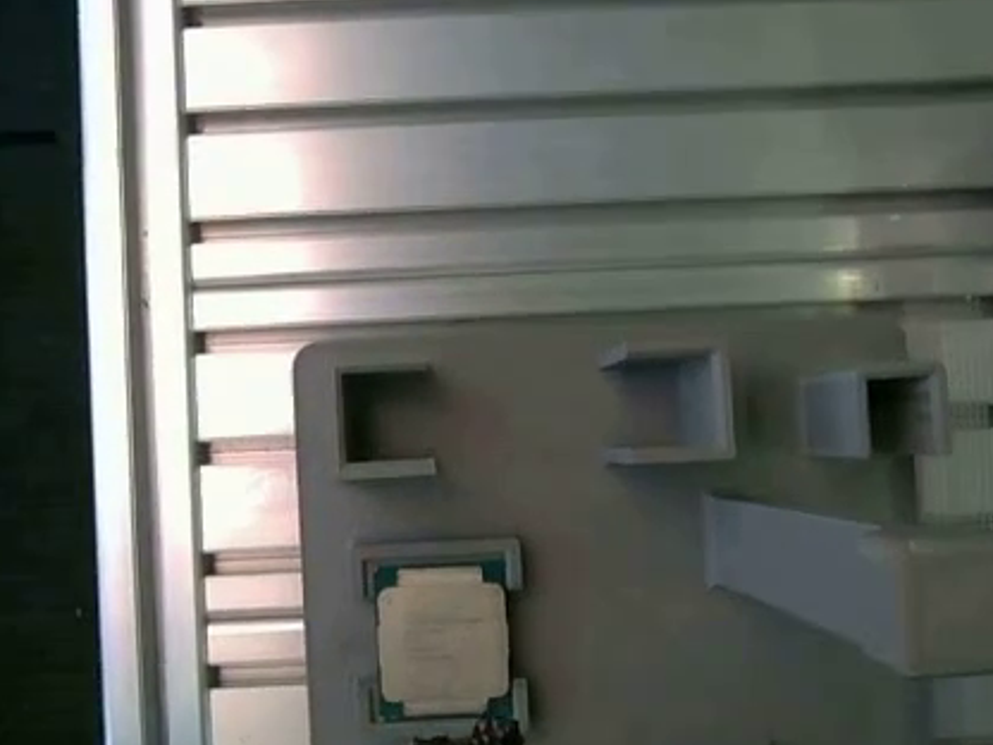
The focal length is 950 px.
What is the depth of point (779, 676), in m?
0.331
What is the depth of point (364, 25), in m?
0.343
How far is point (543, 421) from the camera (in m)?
0.333
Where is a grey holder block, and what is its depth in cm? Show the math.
Pixel: (927, 600)
Opposite edges: (856, 646), (871, 525)
Apparent span = √((871 - 856)² + (646 - 525)²) = 122 px
True span ≈ 2.7 cm
Depth = focal length × true span / apparent span = 950 × 2.7 / 122 = 21.0 cm
